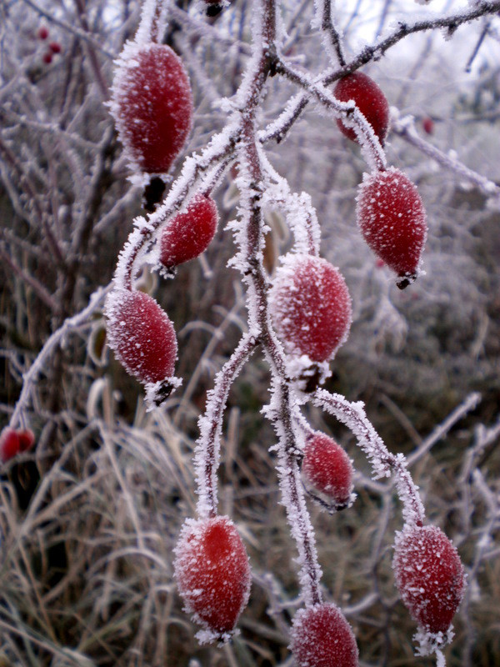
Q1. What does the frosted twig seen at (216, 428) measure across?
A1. Close to 0.4 centimeters.

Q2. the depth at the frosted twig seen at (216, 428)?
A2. The camera is 11.2 centimeters from the frosted twig seen at (216, 428).

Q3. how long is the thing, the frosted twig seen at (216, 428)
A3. It's about 2.9 centimeters long.

